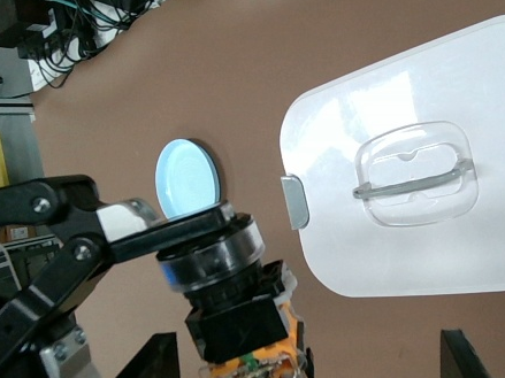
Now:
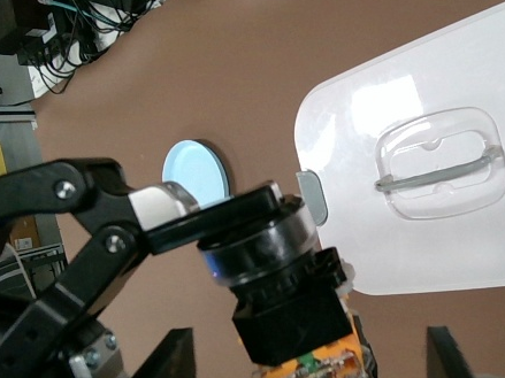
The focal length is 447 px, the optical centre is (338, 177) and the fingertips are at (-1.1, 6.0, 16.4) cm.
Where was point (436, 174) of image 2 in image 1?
[411, 184]
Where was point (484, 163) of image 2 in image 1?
[455, 175]
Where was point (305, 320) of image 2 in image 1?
[246, 324]
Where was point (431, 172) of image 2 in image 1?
[406, 182]
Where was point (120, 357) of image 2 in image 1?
[88, 351]
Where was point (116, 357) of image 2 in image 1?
[84, 351]
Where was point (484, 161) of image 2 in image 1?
[455, 173]
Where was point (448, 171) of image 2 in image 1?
[421, 182]
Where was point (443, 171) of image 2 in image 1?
[417, 182]
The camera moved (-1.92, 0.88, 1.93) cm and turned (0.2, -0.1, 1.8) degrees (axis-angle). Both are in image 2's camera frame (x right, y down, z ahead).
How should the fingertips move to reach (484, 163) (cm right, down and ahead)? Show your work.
In image 1: (455, 175)
Lens distortion: small
With the camera's turn undone = (455, 175) rotated by (-0.2, 0.1, -1.8) degrees = (456, 173)
Disparity in x = 456 − 484 = -28 px
Pixels from centre = 456 − 338 = 118 px
Depth = (focal length × move right − pixels from centre × move ahead) / disparity = (447 × (-1.92) − 118 × 1.93) / (-28) = (-858.24 − 227.74) / (-28) = -1085.98 / (-28) = 38.8 cm
Right of the camera = (x − centre x) × depth / focal length = (484 − 338) × 38.8 / 447 = 12.7 cm
Down from the camera = (y − centre y) × depth / focal length = (163 − 177) × 38.8 / 447 = -1.2 cm
Offset = (right, down, depth) − fingertips = (12.7, -1.2, 38.8) − (-1.1, 6.0, 16.4) = (13.8, -7.2, 22.4) cm
Would closing now pinch that exact spot? no
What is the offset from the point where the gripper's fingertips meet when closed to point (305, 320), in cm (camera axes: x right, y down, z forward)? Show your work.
In image 1: (246, 324)
Lens distortion: small
With the camera's turn undone = (246, 324) rotated by (-0.2, 0.1, -1.8) degrees = (251, 328)
Disparity in x = 251 − 305 = -54 px
Pixels from centre = 251 − 338 = -87 px
Depth = (focal length × move right − pixels from centre × move ahead) / disparity = (447 × (-1.92) − (-87) × 1.93) / (-54) = (-858.24 − (-167.91)) / (-54) = -690.33 / (-54) = 12.8 cm
Right of the camera = (x − centre x) × depth / focal length = (305 − 338) × 12.8 / 447 = -0.9 cm
Down from the camera = (y − centre y) × depth / focal length = (320 − 177) × 12.8 / 447 = 4.1 cm
Offset = (right, down, depth) − fingertips = (-0.9, 4.1, 12.8) − (-1.1, 6.0, 16.4) = (0.2, -1.9, -3.6) cm
Would closing now pinch that exact spot? no
